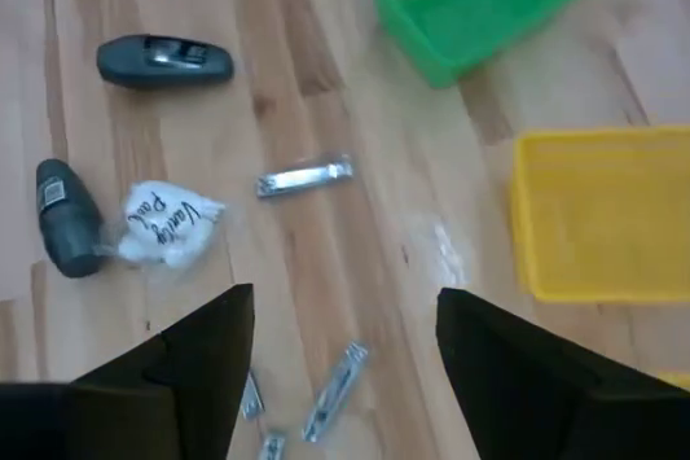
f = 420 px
Input: To centre the dark grey oval gadget in a zoomed-in view, which direction should the image itself be dragged, right or left?
Output: right
Input: If the wrist turned the camera toward the yellow bin @ (616, 215), would it be turning right or left?
Output: right
Input: If you read the photo like a line of English text, does the dark grey oval gadget come after or before the middle?
Output: before
